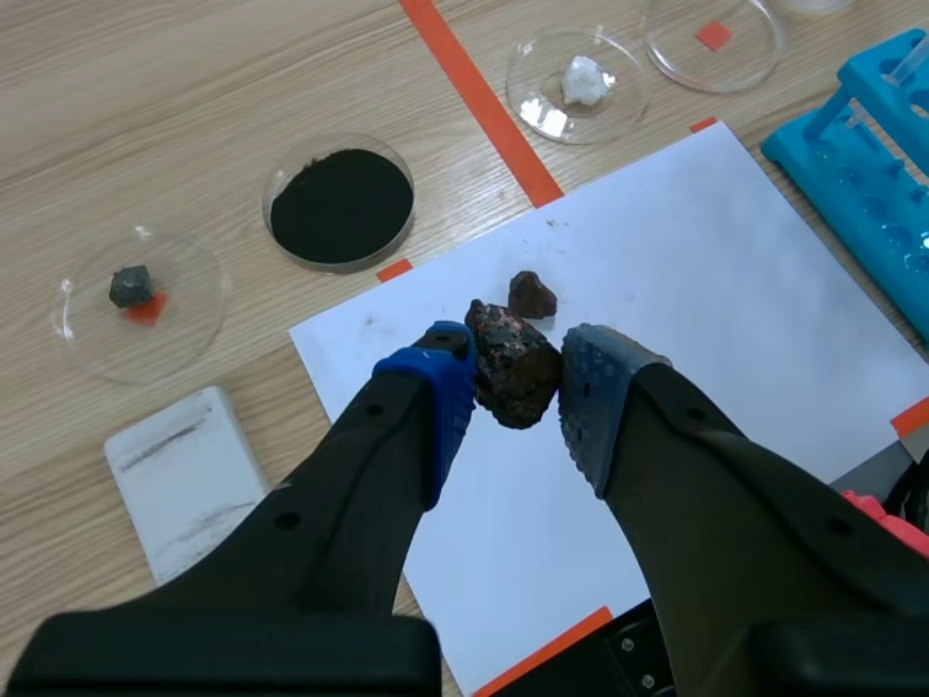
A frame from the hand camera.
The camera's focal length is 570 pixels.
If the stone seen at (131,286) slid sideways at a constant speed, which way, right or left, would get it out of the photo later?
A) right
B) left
A
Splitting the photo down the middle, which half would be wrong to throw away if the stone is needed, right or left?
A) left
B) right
A
